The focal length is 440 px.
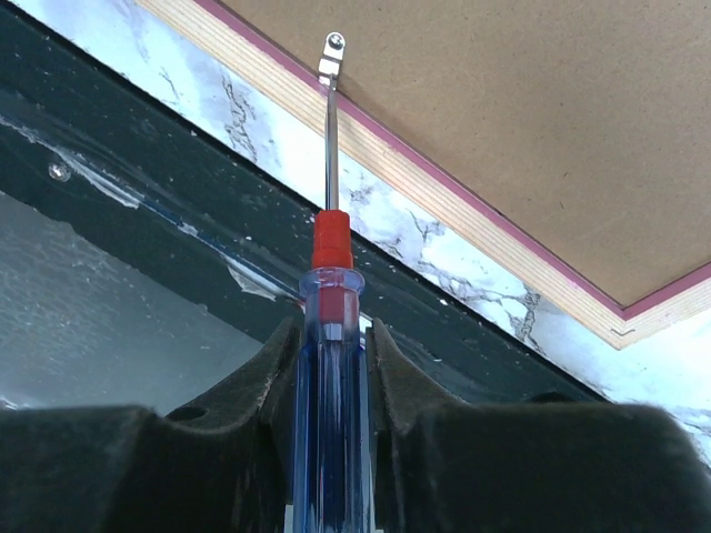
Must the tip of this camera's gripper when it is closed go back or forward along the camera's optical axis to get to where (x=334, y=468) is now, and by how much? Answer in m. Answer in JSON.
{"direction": "back", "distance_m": 0.044}

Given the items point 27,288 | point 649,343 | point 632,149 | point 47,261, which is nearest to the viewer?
point 632,149

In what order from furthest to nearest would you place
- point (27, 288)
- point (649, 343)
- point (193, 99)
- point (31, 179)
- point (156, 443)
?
point (27, 288)
point (31, 179)
point (649, 343)
point (193, 99)
point (156, 443)

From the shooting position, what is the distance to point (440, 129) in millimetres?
175

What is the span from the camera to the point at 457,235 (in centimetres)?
22.1

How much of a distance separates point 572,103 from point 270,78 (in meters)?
0.115

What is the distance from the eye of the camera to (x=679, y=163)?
16.1cm

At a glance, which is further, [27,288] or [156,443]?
[27,288]

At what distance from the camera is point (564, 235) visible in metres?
0.192

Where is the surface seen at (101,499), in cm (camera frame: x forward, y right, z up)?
(3.0, -1.8, -1.6)

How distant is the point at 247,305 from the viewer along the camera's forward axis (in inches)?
11.46

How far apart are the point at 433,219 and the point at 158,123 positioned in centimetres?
14.9

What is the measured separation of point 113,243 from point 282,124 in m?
0.158

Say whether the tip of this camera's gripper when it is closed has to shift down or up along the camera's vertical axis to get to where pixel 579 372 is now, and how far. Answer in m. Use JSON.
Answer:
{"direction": "down", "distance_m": 0.042}

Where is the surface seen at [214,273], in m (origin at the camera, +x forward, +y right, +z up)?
(0.279, -0.092, -0.003)

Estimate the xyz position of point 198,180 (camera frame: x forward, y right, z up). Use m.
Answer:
(0.240, -0.089, 0.049)

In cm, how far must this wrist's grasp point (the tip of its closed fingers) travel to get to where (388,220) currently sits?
9.1

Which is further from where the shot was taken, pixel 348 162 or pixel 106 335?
pixel 106 335

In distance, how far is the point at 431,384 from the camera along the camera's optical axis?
0.086m

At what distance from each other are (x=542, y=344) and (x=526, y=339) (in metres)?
0.010

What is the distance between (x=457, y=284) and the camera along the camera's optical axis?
0.792ft

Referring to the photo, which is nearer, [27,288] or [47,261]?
[47,261]

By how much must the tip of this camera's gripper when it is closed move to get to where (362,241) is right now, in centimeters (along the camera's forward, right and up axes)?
(9.1, 0.8, 3.5)

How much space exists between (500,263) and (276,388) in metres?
0.144

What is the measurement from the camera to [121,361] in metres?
0.388

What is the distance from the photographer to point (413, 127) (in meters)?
0.178
